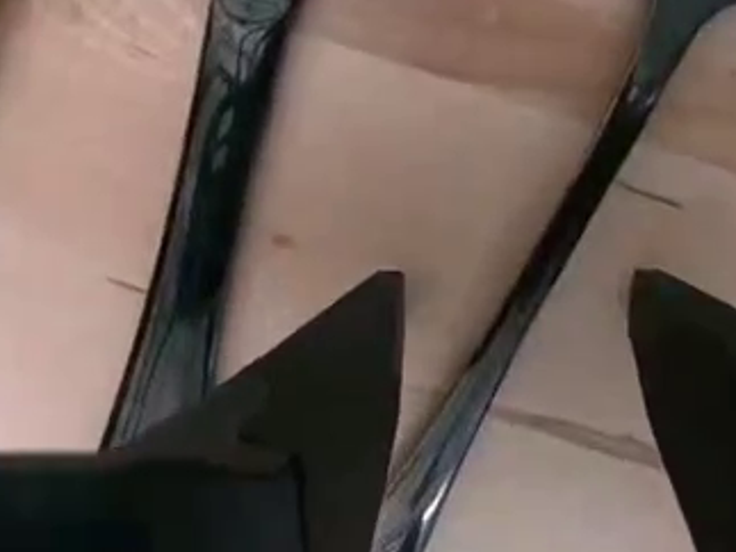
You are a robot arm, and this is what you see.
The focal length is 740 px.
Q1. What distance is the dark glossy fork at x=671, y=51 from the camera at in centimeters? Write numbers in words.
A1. Ten centimetres

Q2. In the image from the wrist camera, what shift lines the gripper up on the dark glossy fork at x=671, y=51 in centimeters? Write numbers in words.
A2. Right: two centimetres and up: three centimetres

